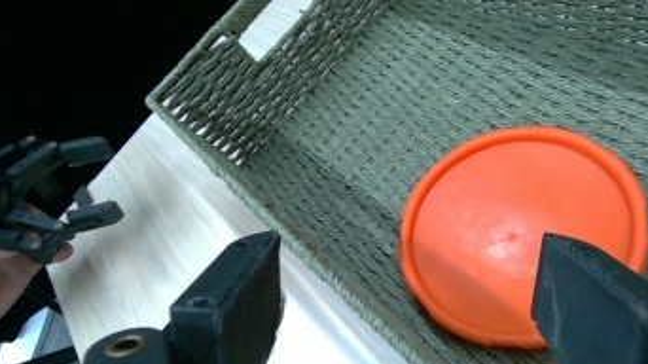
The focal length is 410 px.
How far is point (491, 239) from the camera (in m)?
0.26
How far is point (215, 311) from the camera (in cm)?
6.7
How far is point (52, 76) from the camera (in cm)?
62.7
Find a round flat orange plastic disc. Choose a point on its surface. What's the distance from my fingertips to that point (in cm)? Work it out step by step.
Where the fingertips would meet: pixel (399, 251), depth ≈ 11.2 cm
Round flat orange plastic disc: pixel (523, 232), depth ≈ 25.8 cm
Ahead = object depth - fingertip depth = 25.8 - 11.2 = 14.6 cm
Right of the fingertips ≈ 9.0 cm
Down from the fingertips ≈ -0.3 cm
Distance = √(ahead² + right² + down²) = √(14.6² + 9.0² + (-0.3)²) = 17.2 cm
